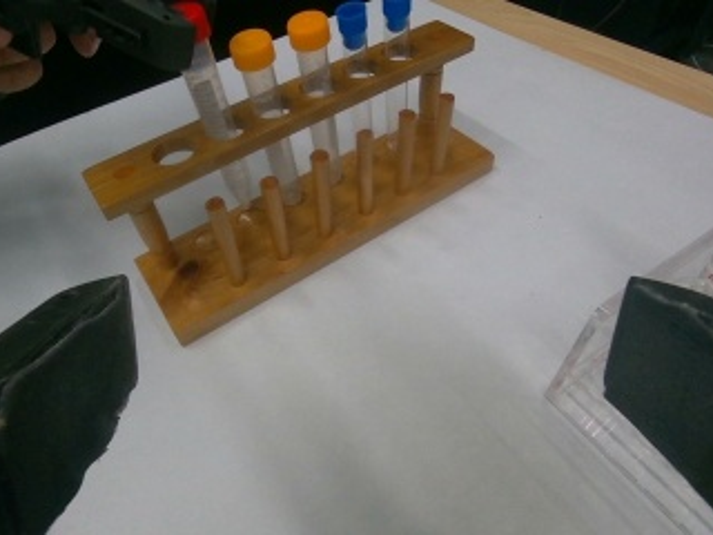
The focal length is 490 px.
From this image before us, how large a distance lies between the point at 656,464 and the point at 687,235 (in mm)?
153

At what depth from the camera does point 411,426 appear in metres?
0.234

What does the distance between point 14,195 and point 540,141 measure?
1.331 ft

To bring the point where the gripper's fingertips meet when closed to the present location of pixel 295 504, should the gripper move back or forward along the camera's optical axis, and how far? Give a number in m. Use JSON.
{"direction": "forward", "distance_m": 0.099}

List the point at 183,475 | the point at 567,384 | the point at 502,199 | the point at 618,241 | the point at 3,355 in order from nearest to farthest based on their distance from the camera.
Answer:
the point at 3,355, the point at 183,475, the point at 567,384, the point at 618,241, the point at 502,199

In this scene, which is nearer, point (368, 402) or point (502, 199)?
point (368, 402)

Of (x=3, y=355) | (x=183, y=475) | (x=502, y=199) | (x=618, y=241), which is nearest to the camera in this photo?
(x=3, y=355)

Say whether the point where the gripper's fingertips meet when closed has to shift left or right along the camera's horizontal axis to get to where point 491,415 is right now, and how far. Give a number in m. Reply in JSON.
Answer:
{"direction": "right", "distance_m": 0.064}

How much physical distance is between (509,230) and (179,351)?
0.699ft

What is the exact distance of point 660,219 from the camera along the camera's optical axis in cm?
31.5

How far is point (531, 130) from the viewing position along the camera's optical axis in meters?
0.380

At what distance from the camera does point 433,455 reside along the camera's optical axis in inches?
8.85

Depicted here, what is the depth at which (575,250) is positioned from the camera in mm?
301

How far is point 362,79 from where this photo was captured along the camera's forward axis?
10.90 inches

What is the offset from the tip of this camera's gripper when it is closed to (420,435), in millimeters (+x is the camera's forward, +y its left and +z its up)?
(118, -29, -73)

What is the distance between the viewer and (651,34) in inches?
54.70

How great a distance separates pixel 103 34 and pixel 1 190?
250 mm

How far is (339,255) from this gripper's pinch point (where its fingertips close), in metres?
0.188

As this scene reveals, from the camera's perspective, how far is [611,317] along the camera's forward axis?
0.611 ft

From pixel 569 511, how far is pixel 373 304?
134 mm

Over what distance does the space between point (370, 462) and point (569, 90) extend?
347 millimetres

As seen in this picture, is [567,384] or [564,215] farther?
[564,215]

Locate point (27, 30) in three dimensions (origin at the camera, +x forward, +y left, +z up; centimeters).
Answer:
(18.0, 12.9, 9.3)

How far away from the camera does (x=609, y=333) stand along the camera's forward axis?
7.70 inches

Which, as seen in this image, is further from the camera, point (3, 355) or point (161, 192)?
point (161, 192)

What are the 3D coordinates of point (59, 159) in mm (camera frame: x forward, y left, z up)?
(385, 249, 90)

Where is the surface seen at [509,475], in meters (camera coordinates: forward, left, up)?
(0.218, -0.067, -0.092)
